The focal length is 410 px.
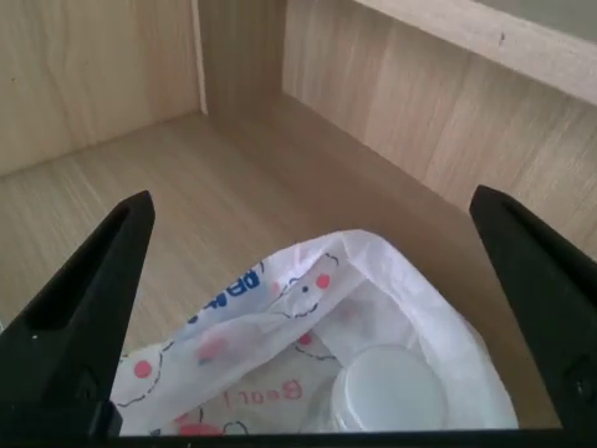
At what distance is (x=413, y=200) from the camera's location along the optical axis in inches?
20.66

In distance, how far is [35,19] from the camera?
0.41m

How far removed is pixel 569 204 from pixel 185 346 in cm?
38.5

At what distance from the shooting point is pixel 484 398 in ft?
0.92

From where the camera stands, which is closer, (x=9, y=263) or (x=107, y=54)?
(x=9, y=263)

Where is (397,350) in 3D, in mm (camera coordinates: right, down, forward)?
(85, 109, 352)

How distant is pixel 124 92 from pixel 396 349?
45.0cm

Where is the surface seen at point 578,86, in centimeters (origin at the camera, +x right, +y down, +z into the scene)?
(14.3, -7.0, 21.1)

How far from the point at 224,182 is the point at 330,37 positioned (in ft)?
0.82

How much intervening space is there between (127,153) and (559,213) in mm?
506

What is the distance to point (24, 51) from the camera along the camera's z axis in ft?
1.37

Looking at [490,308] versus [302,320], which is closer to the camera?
[302,320]

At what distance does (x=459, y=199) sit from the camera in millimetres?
510

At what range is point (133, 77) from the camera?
0.52 m

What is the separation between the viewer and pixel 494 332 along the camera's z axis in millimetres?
401

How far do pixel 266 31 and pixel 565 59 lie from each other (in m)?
0.47

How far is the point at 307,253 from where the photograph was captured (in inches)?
14.13

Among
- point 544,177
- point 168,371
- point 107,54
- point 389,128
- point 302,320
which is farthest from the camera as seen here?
point 389,128

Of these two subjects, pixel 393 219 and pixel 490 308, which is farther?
pixel 393 219

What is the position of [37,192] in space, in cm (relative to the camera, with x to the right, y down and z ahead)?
(-30.7, -3.7, 45.9)

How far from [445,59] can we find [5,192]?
52.4 centimetres

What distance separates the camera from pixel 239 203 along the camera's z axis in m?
0.48

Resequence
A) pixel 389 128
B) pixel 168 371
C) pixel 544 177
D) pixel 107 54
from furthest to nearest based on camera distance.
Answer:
pixel 389 128, pixel 107 54, pixel 544 177, pixel 168 371
